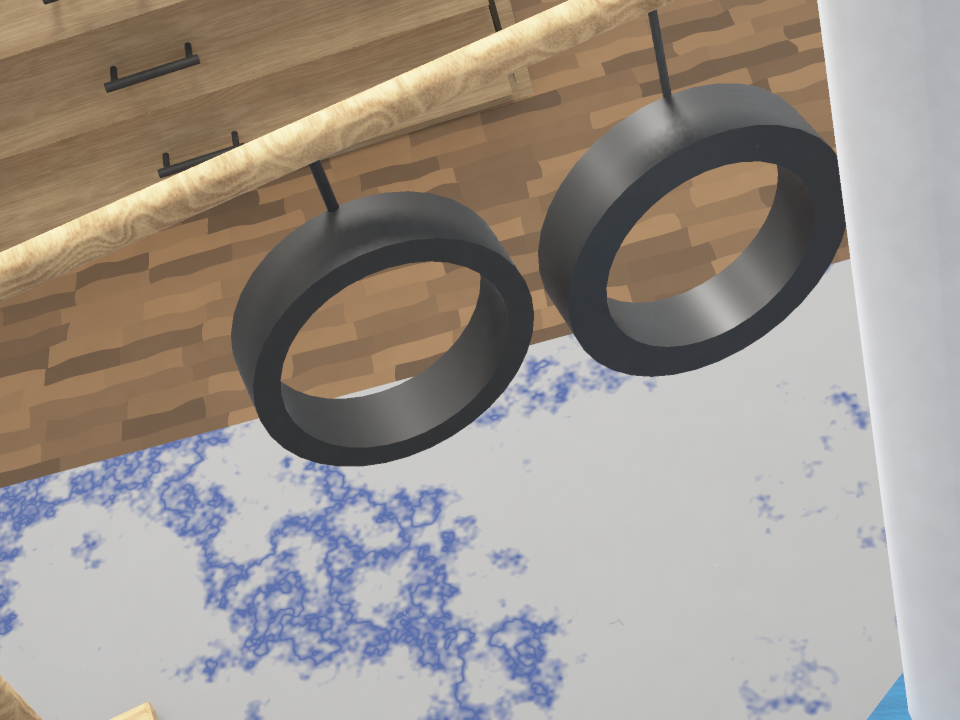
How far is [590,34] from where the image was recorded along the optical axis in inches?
17.88

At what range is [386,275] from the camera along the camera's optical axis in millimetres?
1774

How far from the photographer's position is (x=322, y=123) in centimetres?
44.4

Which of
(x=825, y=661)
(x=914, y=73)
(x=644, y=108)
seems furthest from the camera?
(x=825, y=661)

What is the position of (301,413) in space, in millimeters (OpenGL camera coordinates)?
(-57, -17, -504)

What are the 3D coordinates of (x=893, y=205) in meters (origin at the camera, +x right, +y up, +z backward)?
(0.071, 0.027, -0.270)

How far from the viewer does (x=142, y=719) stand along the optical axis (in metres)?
0.726

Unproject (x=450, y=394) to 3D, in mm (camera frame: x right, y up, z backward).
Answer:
(-10, -12, -522)

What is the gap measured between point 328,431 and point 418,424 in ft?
0.102

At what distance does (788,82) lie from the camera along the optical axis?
182.7 cm

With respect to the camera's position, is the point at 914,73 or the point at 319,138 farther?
the point at 319,138

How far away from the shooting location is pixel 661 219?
173.3cm

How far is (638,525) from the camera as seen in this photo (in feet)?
2.450

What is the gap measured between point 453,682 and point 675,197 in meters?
1.110

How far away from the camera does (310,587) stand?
0.767m

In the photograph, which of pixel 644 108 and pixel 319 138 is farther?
pixel 644 108

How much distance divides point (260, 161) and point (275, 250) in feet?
0.119

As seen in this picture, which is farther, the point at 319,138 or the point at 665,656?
the point at 665,656

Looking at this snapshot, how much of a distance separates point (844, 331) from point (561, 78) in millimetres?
1181

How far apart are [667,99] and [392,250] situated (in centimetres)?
10.2

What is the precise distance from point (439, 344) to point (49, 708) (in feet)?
3.167

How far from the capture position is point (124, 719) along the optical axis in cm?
72.8

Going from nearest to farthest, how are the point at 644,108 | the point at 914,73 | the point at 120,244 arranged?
the point at 914,73, the point at 120,244, the point at 644,108
